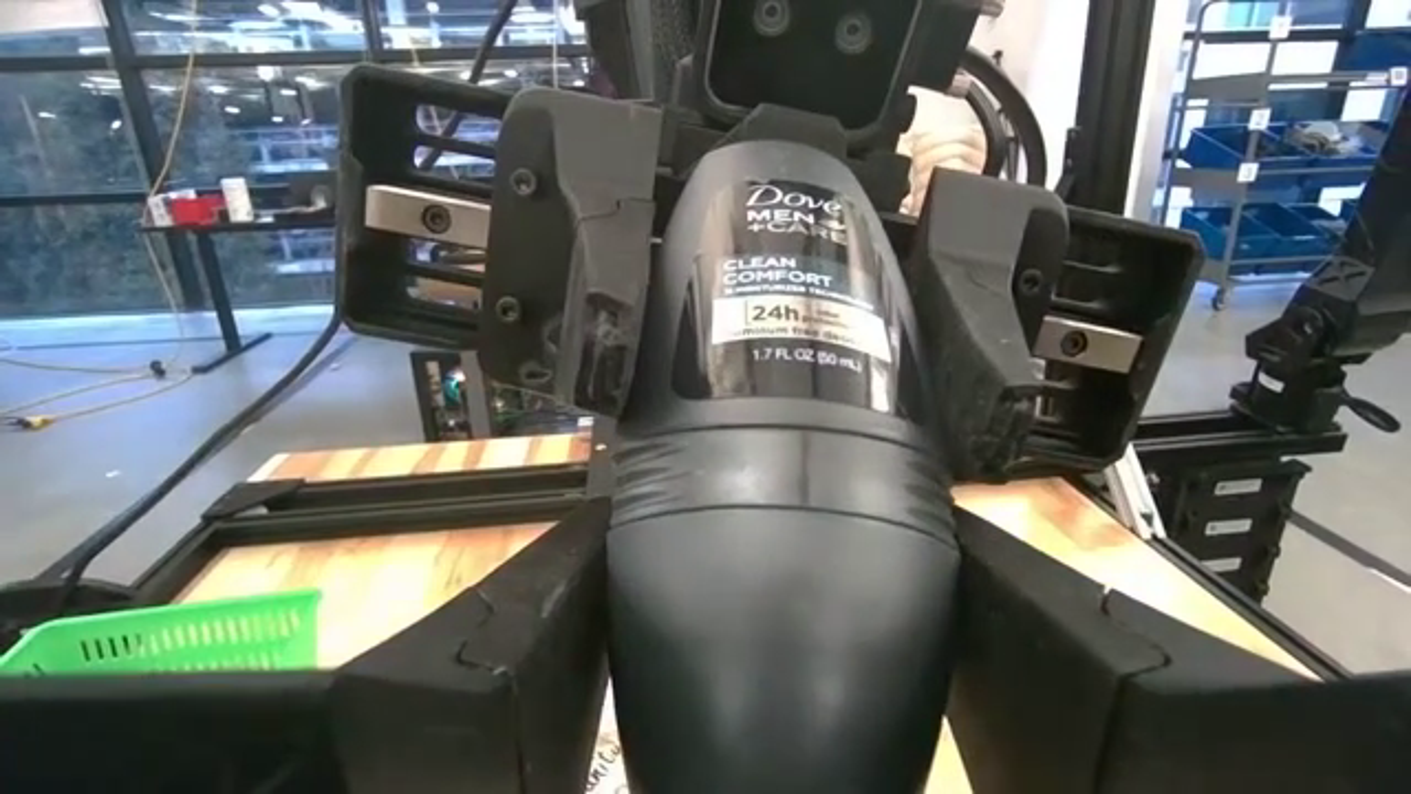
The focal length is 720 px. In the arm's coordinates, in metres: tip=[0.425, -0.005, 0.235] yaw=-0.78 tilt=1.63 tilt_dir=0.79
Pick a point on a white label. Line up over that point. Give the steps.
White label: pixel (825, 325)
Spot straight below the gripper: (776, 527)
Offset right in the picture ≈ 0.007 m
Offset up in the picture ≈ -0.009 m, ignoring height (the point only appears above the landing spot because of the viewpoint)
Picture right, in the arm's axes = (cos(yaw), sin(yaw)) = (cos(-0.78), sin(-0.78)) = (0.711, -0.703)
Picture up, in the arm's axes = (-sin(yaw), cos(yaw)) = (0.703, 0.711)
Move = offset right · picture right + offset up · picture up = 0.007 · (0.711, -0.703) + (-0.009) · (0.703, 0.711) = (-0.001, -0.011) m
Goal = tip + move = (0.425, -0.005) + (-0.001, -0.011) = (0.424, -0.016) m
Length of the move = √((-0.001)² + (-0.011)²) = 0.011 m
Already lined up (within 0.02 m)? 0.011 < 0.02, so yes
